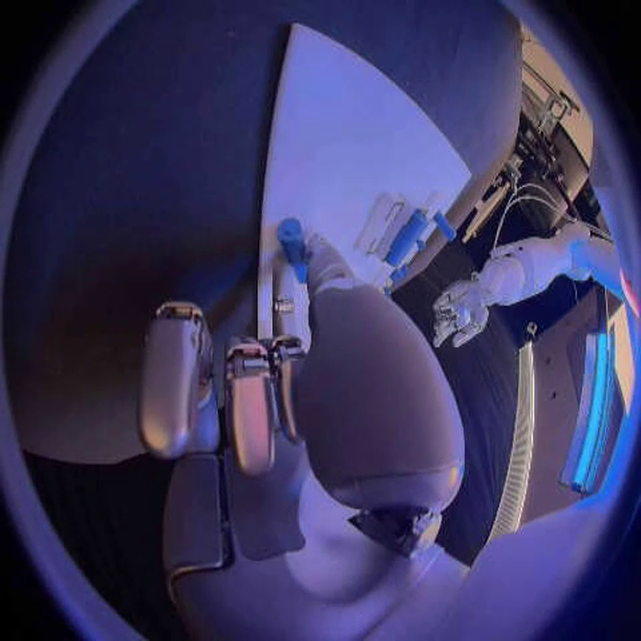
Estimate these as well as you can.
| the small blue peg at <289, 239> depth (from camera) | 4.3 inches |
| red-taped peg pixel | not in this picture |
